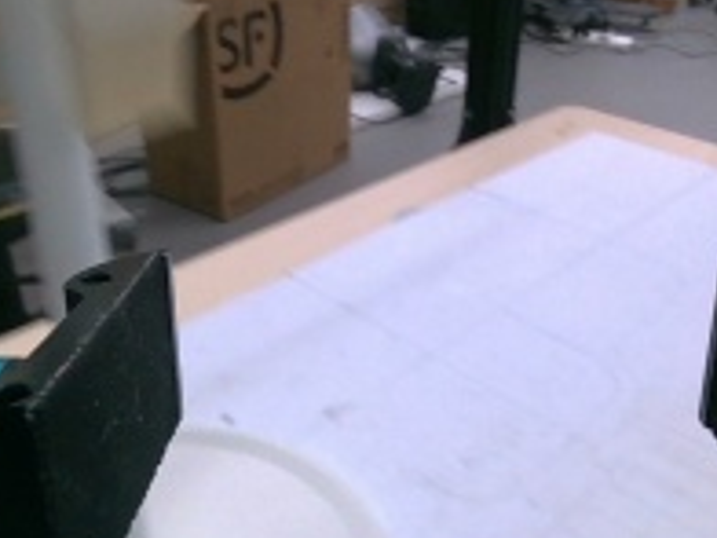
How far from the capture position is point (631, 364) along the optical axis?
1.533ft

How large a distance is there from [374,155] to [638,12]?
240.5 cm

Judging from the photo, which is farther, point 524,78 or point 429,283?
point 524,78

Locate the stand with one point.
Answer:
(31, 100)

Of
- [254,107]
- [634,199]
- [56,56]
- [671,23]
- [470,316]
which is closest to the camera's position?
[56,56]

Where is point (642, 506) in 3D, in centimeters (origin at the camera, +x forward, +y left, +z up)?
(37.3, -13.4, -11.2)

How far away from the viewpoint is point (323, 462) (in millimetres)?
396

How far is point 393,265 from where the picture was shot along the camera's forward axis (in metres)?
0.565

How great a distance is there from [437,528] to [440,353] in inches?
5.32

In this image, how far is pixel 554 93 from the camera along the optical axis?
3.023 meters

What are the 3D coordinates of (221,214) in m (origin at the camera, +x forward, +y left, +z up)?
(2.027, 0.348, 0.140)

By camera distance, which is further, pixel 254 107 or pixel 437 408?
pixel 254 107

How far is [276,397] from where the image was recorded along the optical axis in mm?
440

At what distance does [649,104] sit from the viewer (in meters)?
2.925

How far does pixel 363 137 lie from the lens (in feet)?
8.412

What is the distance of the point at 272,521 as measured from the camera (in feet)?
1.150

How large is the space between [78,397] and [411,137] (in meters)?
2.543

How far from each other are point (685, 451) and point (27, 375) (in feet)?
1.302
